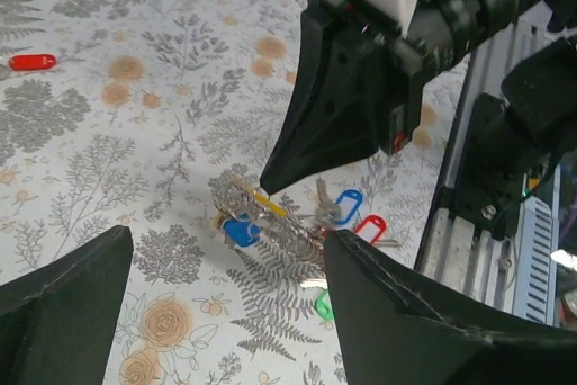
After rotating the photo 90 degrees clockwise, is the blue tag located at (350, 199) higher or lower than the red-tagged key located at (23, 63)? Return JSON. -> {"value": "lower"}
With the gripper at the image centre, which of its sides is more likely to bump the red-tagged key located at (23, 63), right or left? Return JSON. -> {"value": "left"}
